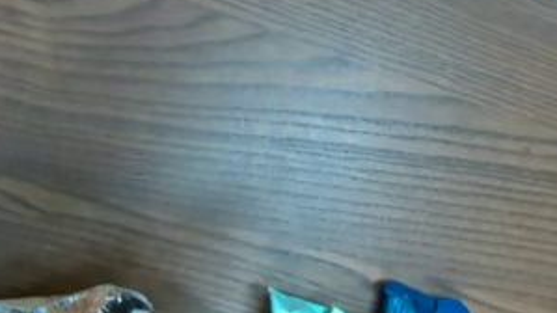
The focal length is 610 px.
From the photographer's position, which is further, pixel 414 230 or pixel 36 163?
pixel 414 230

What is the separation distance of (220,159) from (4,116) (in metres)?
0.117

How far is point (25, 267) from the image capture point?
34.4 centimetres

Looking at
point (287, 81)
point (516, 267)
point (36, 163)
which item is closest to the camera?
point (36, 163)

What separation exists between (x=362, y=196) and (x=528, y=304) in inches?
5.58

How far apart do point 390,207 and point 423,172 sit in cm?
3.2

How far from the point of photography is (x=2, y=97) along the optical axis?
1.128 feet

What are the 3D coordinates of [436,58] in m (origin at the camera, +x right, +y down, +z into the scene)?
(0.105, -0.064, 0.389)

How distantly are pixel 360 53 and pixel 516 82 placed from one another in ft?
0.374

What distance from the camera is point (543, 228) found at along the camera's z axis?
0.400m

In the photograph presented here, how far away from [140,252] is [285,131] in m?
0.109

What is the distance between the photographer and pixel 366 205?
0.378m

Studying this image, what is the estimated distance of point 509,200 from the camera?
0.396 meters

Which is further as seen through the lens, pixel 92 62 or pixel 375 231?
pixel 375 231

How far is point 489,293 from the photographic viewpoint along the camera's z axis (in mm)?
392

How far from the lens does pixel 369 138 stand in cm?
37.9

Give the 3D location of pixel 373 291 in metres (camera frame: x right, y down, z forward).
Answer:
(0.061, 0.085, 0.378)

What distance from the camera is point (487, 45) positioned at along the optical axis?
1.299 feet

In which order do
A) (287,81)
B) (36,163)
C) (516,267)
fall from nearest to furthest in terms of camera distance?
(36,163) → (287,81) → (516,267)

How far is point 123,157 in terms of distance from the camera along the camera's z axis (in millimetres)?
354

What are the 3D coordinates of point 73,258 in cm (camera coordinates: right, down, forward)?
(-11.1, 5.6, 34.8)

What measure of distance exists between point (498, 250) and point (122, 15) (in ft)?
0.913
